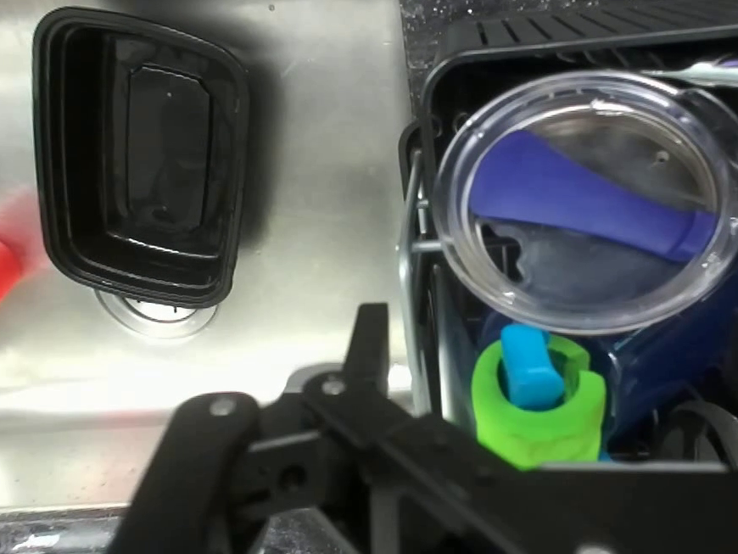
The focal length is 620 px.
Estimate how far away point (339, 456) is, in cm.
11.0
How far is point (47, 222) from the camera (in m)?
0.496
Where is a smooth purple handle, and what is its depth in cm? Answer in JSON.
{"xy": [532, 187], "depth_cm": 19.0}
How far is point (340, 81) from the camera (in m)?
0.484
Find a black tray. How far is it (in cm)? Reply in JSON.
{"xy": [139, 88], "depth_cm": 48.9}
